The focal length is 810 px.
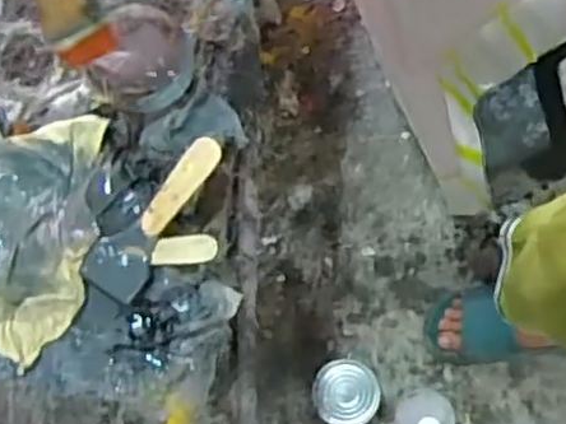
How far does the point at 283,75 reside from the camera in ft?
4.39

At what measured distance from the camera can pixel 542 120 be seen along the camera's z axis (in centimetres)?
108.6

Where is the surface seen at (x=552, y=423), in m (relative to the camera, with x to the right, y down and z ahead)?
(0.416, 0.327, 1.234)

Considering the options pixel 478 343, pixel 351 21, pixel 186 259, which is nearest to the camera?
pixel 186 259

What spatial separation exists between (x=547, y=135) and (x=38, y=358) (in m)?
0.76

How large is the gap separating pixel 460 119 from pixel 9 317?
2.200 feet

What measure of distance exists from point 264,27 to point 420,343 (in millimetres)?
581

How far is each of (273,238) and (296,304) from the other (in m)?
0.11

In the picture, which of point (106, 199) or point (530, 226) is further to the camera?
point (530, 226)

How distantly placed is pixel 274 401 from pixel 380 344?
19.1 cm

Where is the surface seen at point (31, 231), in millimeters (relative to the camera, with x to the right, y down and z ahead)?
(-174, 13, 573)

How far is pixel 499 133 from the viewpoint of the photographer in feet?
3.54

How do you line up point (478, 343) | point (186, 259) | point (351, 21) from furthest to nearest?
1. point (351, 21)
2. point (478, 343)
3. point (186, 259)

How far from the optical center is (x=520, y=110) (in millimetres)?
1079

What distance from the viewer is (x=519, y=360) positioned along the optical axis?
1.25 m

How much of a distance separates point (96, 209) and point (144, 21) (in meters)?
0.15

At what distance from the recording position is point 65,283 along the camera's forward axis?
1.847ft

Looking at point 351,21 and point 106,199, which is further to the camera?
point 351,21

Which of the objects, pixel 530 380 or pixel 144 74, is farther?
pixel 530 380

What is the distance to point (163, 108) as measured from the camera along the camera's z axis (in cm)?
58.9

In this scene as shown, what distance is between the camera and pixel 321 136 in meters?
1.33

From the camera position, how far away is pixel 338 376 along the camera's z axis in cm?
118.5

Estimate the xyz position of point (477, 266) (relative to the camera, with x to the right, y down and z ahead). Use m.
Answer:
(0.308, 0.087, 1.273)
